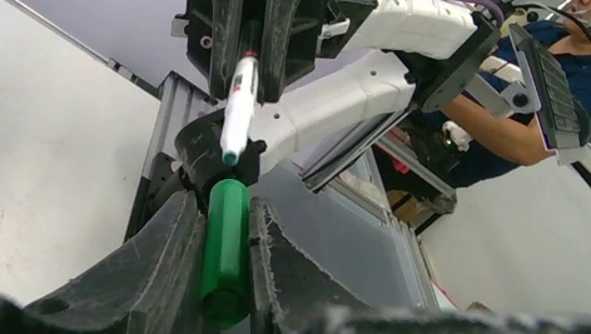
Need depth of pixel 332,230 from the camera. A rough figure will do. 89 centimeters
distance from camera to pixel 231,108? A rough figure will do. 18 centimeters
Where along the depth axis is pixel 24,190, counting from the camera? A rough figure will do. 50 centimeters
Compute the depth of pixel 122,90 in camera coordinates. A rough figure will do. 73 centimeters
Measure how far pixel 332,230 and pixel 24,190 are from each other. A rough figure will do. 51 centimeters
